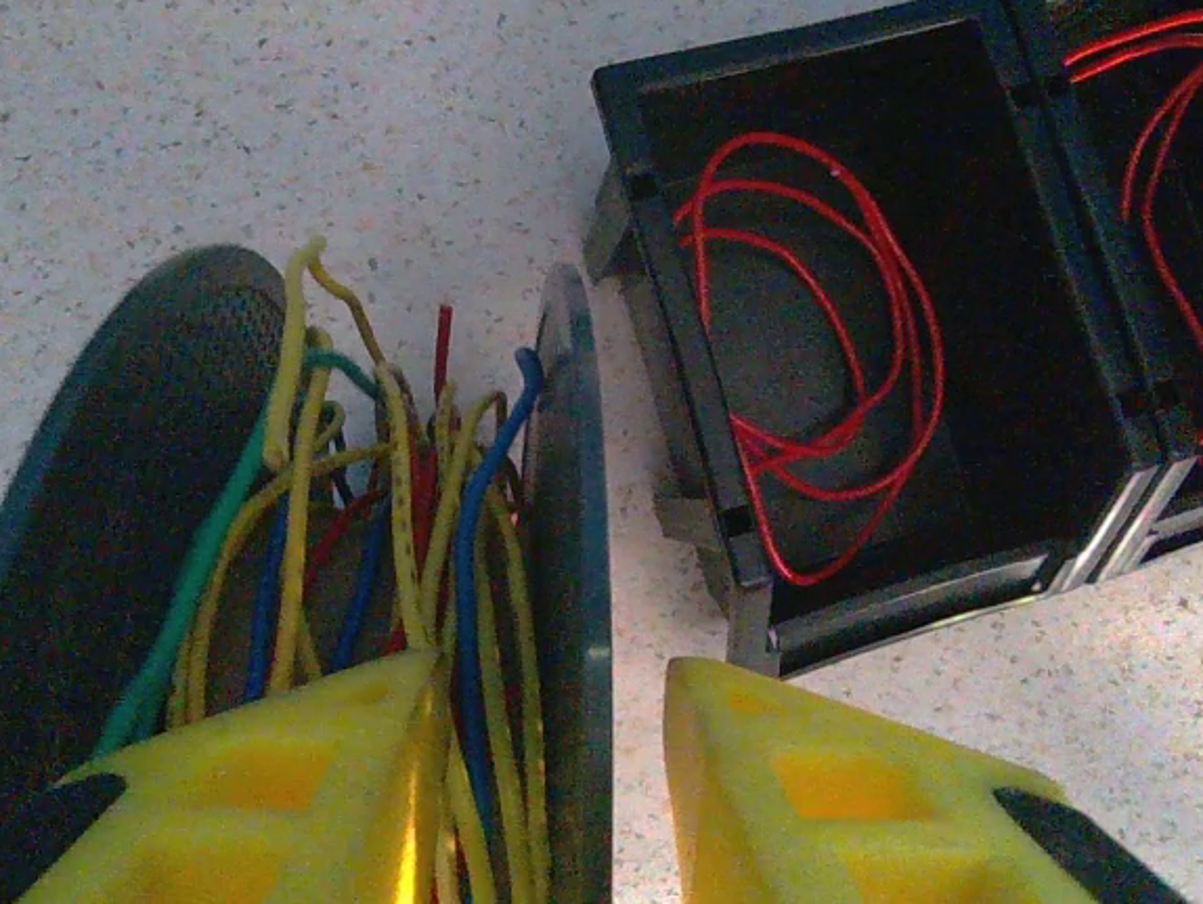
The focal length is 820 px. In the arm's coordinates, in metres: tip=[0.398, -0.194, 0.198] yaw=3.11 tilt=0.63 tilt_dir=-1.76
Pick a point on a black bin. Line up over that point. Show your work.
Black bin: at (1036, 472)
Where the gripper would land: (498, 583)
Offset right in the image ≈ 0.164 m
Offset up in the image ≈ 0.035 m
Image right, in the arm's axes = (cos(yaw), sin(yaw)) = (cos(3.11), sin(3.11)) = (-1.000, 0.032)
Image up, in the arm's axes = (-sin(yaw), cos(yaw)) = (-0.032, -1.000)
Move = offset right × image right + offset up × image up = 0.164 × (-1.000, 0.032) + 0.035 × (-0.032, -1.000) = (-0.165, -0.030) m
Goal = tip + move = (0.398, -0.194) + (-0.165, -0.030) = (0.233, -0.224) m
Length of the move = √((-0.165)² + (-0.030)²) = 0.168 m
Lined up already (within 0.02 m)? 0.168 ≥ 0.02, so no
